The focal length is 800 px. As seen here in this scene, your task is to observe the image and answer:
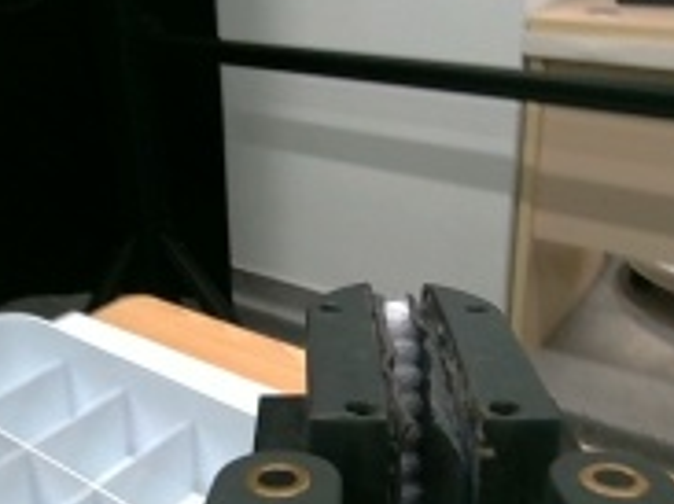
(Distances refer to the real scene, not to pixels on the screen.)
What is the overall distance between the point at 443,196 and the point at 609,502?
156.9 centimetres

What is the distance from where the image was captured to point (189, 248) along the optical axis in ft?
5.77

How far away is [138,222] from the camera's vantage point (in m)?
1.70

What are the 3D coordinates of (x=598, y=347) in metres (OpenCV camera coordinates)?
(0.579, 0.214, 1.769)

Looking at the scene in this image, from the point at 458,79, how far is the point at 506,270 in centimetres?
53.1

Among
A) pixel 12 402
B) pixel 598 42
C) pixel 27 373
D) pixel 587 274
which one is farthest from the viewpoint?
pixel 587 274

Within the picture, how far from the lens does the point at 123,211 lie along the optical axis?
1730 millimetres

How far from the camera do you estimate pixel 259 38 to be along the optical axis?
1710 millimetres

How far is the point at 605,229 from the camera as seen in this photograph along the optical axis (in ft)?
4.92

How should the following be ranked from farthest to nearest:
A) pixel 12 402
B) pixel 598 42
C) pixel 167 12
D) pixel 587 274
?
pixel 587 274 → pixel 167 12 → pixel 598 42 → pixel 12 402

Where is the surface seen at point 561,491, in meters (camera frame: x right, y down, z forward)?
(0.019, 0.021, 0.068)

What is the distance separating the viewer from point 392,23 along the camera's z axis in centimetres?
153.1

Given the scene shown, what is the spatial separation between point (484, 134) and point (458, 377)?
147.9 centimetres

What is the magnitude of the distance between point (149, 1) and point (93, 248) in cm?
53.7

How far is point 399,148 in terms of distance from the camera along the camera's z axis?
1.64 meters

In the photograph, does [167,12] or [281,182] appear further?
[281,182]

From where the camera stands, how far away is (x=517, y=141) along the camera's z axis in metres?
1.50

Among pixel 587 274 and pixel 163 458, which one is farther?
pixel 587 274

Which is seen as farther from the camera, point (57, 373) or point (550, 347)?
point (550, 347)

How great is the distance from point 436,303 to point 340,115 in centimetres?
161.0

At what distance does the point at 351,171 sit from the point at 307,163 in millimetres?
114

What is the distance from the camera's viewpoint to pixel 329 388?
0.08 metres

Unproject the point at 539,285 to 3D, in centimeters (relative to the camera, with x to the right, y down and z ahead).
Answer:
(42.3, 7.2, 167.9)
